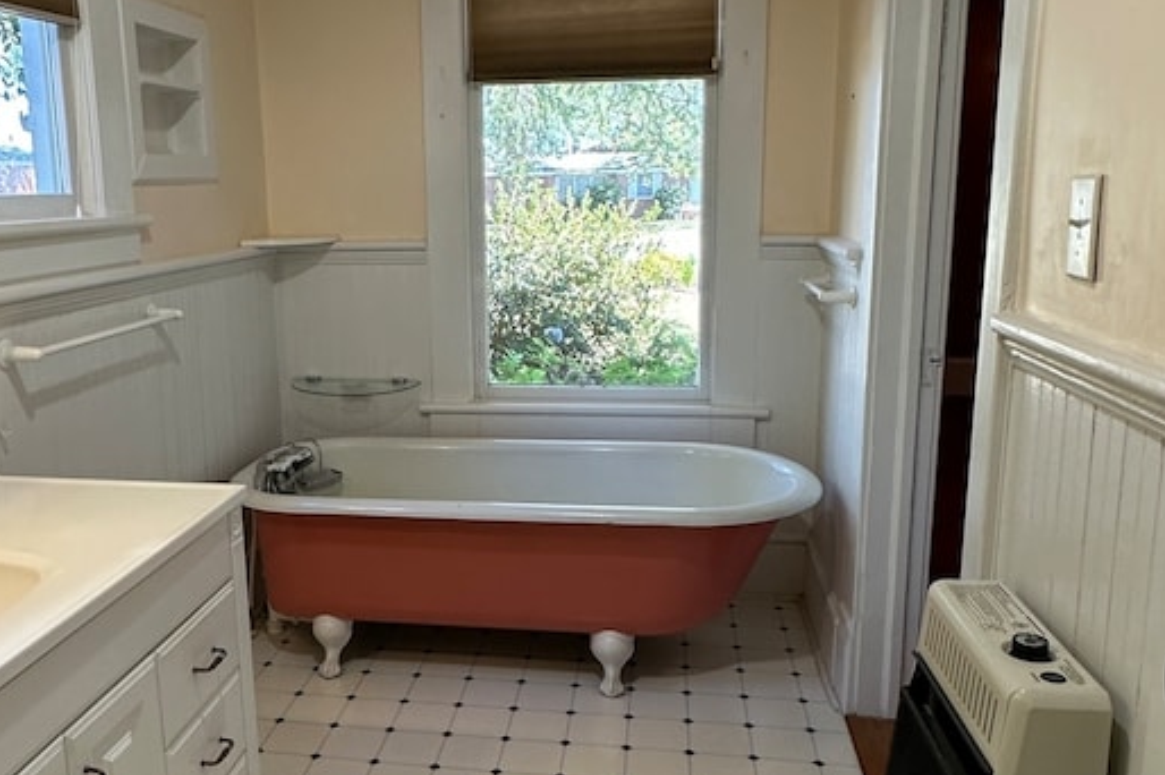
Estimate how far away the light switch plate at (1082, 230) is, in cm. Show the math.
Edge pixels: (1087, 175), (1079, 283)
True span ~ 13.0 cm
Apparent span = sqrt((1087 - 1079)**2 + (283 - 175)**2) = 108 px
Focal length ~ 1050 px
Depth = focal length * true span / apparent span = 1050 * 13.0 / 108 = 126.4 cm
